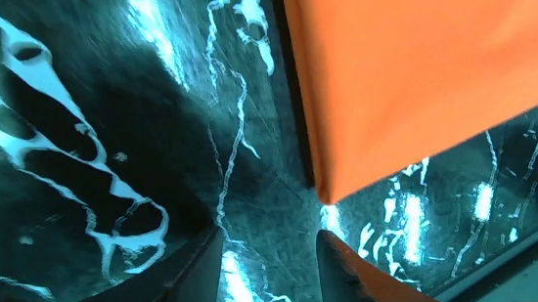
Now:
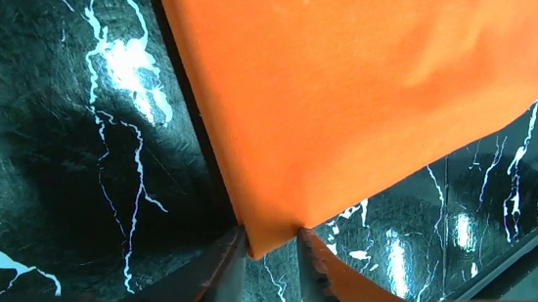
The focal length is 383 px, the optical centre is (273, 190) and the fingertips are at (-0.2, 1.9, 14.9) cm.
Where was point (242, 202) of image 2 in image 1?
[327, 150]
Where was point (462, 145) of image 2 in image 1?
[523, 109]
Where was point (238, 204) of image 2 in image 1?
[322, 152]
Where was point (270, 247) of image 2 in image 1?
[342, 194]
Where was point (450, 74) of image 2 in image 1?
[529, 38]
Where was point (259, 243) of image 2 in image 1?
[336, 190]
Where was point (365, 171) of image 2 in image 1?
[436, 127]
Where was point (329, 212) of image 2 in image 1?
[395, 166]
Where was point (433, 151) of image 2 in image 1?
[498, 114]
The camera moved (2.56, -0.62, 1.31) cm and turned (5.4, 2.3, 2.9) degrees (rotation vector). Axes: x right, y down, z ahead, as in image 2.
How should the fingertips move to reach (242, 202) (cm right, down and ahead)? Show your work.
Same point in image 1: (327, 150)
Lens distortion: small
With the camera's turn undone = (327, 150) rotated by (-5.4, -2.3, -2.9) degrees = (310, 184)
Disparity in x = 310 - 242 = 68 px
Pixels from centre = 310 - 273 = 37 px
Depth = (focal length * move right - pixels from centre * move ahead) / disparity = (383 * 2.56 - 37 * 1.31) / 68 = (980.48 - 48.47) / 68 = 932.01 / 68 = 13.7 cm
Right of the camera = (x - centre x) * depth / focal length = (242 - 273) * 13.7 / 383 = -1.1 cm
Down from the camera = (y - centre y) * depth / focal length = (202 - 190) * 13.7 / 383 = 0.4 cm
From the fingertips = (right, down, depth) - fingertips = (-1.1, 0.4, 13.7) - (-0.2, 1.9, 14.9) = (-0.9, -1.5, -1.2) cm
Between the fingers? no
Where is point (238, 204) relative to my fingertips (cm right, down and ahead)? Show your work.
Same point in image 1: (322, 152)
Lens distortion: small
With the camera's turn undone = (322, 152) rotated by (-5.4, -2.3, -2.9) degrees = (305, 186)
Disparity in x = 305 - 238 = 67 px
Pixels from centre = 305 - 273 = 32 px
Depth = (focal length * move right - pixels from centre * move ahead) / disparity = (383 * 2.56 - 32 * 1.31) / 67 = (980.48 - 41.92) / 67 = 938.56 / 67 = 14.0 cm
Right of the camera = (x - centre x) * depth / focal length = (238 - 273) * 14.0 / 383 = -1.3 cm
Down from the camera = (y - centre y) * depth / focal length = (204 - 190) * 14.0 / 383 = 0.5 cm
From the fingertips = (right, down, depth) - fingertips = (-1.3, 0.5, 14.0) - (-0.2, 1.9, 14.9) = (-1.1, -1.4, -0.9) cm
Between the fingers? maybe
